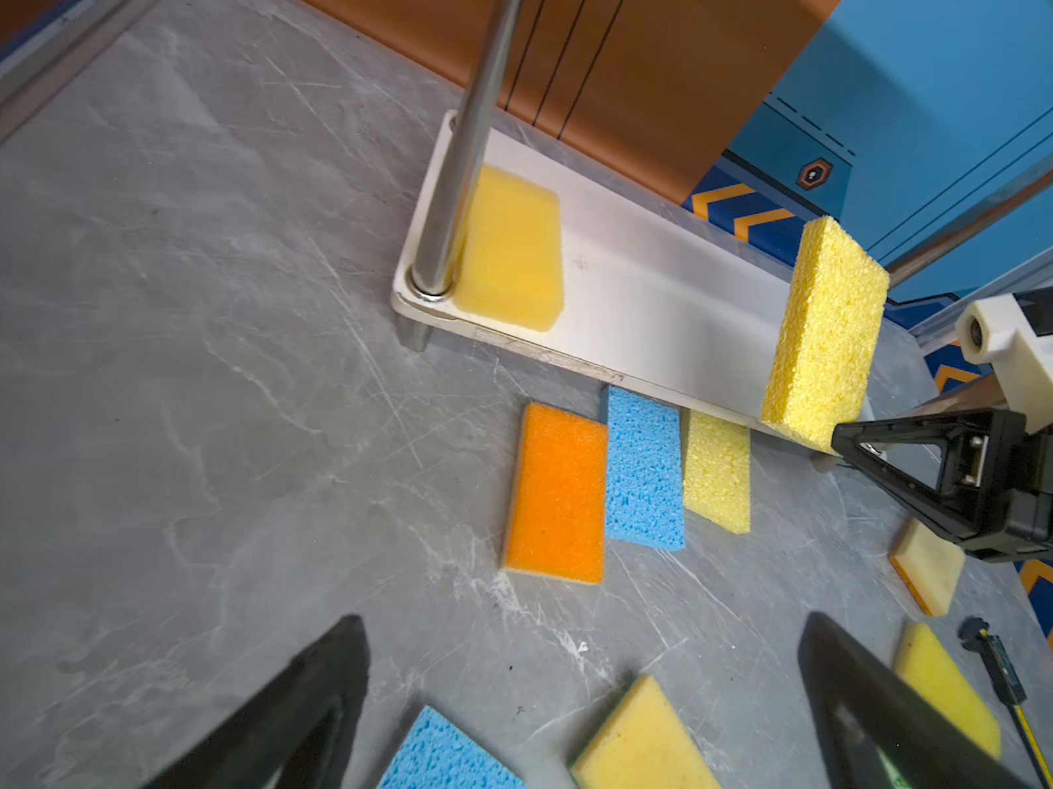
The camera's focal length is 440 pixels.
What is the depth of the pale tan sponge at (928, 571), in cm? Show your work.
Physical size ≈ 8.6 cm
Endpoints: (892, 547), (955, 589)
Size in pixels = √((955 − 892)² + (589 − 547)²) = 76 px
Depth = focal length × physical size / size in pixels = 440 × 8.6 / 76 = 49.8 cm
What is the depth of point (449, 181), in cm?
21.7
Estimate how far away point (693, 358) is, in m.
0.386
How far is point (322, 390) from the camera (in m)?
0.292
